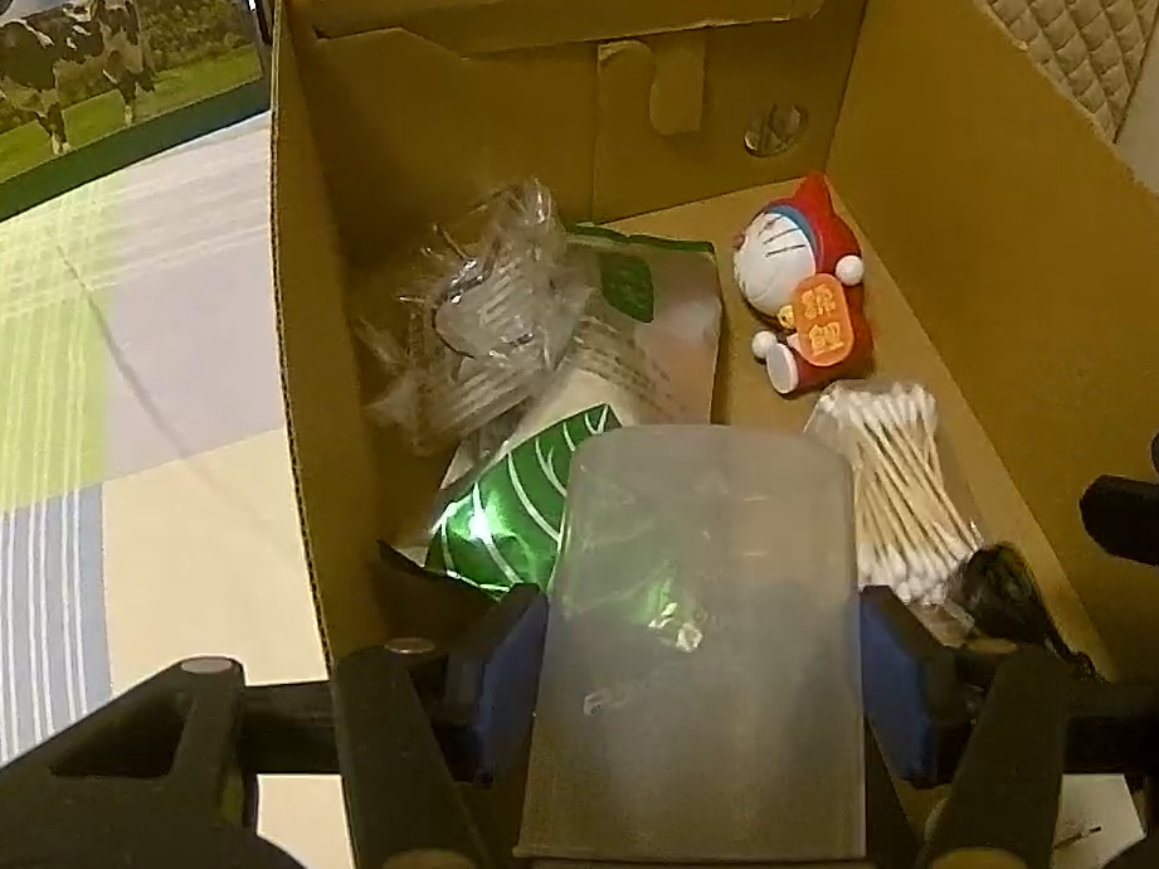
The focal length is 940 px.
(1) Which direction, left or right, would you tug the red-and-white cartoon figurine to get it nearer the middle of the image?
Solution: left
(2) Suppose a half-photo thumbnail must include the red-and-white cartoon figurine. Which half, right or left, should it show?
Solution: right
